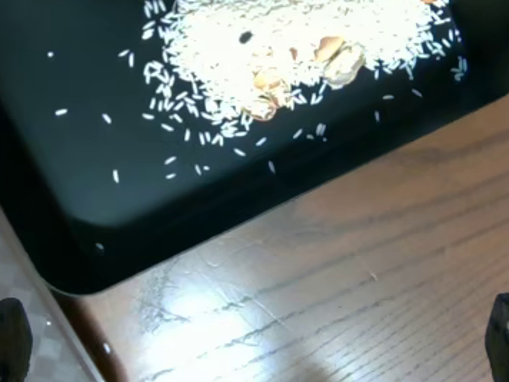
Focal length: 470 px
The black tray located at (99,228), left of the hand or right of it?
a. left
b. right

a. left

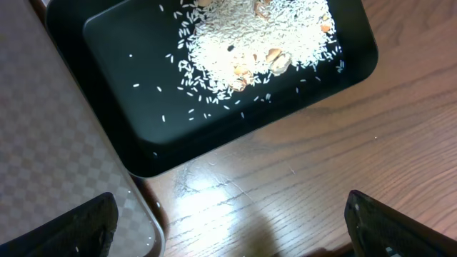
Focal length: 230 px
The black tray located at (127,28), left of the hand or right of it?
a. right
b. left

b. left

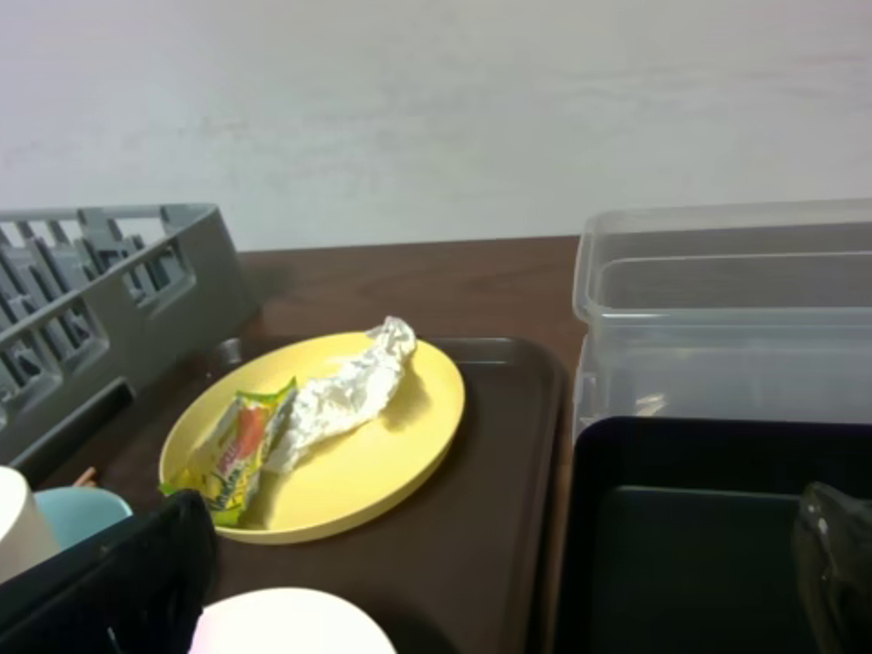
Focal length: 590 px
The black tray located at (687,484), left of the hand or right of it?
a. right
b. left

a. right

